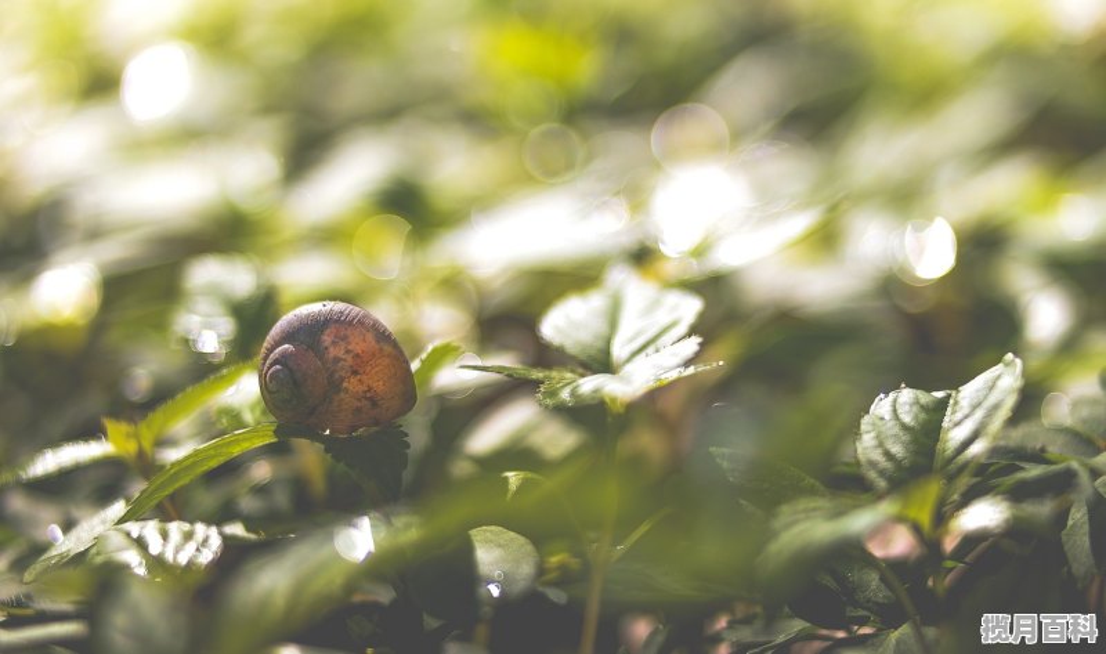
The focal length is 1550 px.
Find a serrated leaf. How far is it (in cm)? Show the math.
Location: (626, 378)
Opposite edges: (541, 401), (719, 362)
Apparent span = sqrt((719 - 541)^2 + (401 - 362)^2) = 182 px
Real span: about 2.8 cm
Distance from the camera = focal length * real span / apparent span = 1550 * 2.8 / 182 = 23.8 cm
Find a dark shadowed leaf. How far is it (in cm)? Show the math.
Location: (198, 466)
Opposite edges: (122, 517), (271, 423)
Apparent span = sqrt((271 - 122)^2 + (517 - 423)^2) = 176 px
Real span: about 2.8 cm
Distance from the camera = focal length * real span / apparent span = 1550 * 2.8 / 176 = 24.7 cm
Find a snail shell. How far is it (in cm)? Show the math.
Location: (335, 369)
Opposite edges: (261, 353), (414, 389)
Apparent span = sqrt((414 - 261)^2 + (389 - 353)^2) = 157 px
Real span: about 2.5 cm
Distance from the camera = focal length * real span / apparent span = 1550 * 2.5 / 157 = 24.7 cm
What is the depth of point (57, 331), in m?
0.368
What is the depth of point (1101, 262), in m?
0.354
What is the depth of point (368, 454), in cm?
24.5
